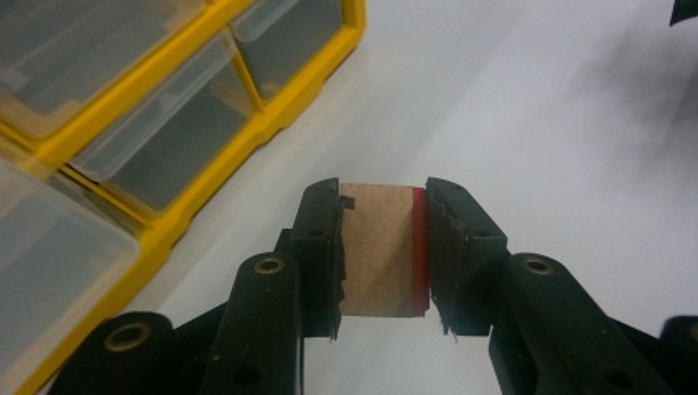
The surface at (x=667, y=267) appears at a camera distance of 9.5 inches.
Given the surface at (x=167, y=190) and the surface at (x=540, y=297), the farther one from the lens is the surface at (x=167, y=190).
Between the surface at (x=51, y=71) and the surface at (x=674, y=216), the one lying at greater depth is the surface at (x=674, y=216).
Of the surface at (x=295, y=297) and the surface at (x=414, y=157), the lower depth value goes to the surface at (x=295, y=297).
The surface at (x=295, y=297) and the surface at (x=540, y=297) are 1.7 inches apart.
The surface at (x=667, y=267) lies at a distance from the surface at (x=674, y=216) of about 1.6 inches.
